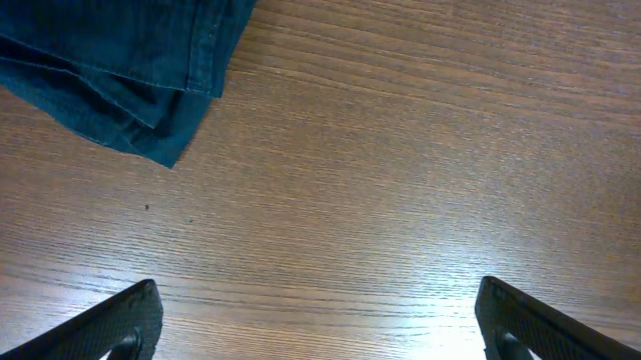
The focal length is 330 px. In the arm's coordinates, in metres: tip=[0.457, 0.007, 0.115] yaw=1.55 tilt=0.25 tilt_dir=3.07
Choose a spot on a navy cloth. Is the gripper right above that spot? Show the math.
Navy cloth: at (116, 63)
Spot straight below the gripper: (318, 193)
Error right in the picture ≈ -0.101 m
Error up in the picture ≈ 0.077 m
Picture right, in the arm's axes = (cos(yaw), sin(yaw)) = (cos(1.55), sin(1.55)) = (0.021, 1.000)
Picture up, in the arm's axes = (-sin(yaw), cos(yaw)) = (-1.000, 0.021)
Move = error right × picture right + error up × picture up = -0.101 × (0.021, 1.000) + 0.077 × (-1.000, 0.021) = (-0.079, -0.099) m
Goal = tip + move = (0.457, 0.007) + (-0.079, -0.099) = (0.378, -0.092) m
Length of the move = √((-0.079)² + (-0.099)²) = 0.127 m
Lined up (within 0.02 m)? 0.127 ≥ 0.02, so no
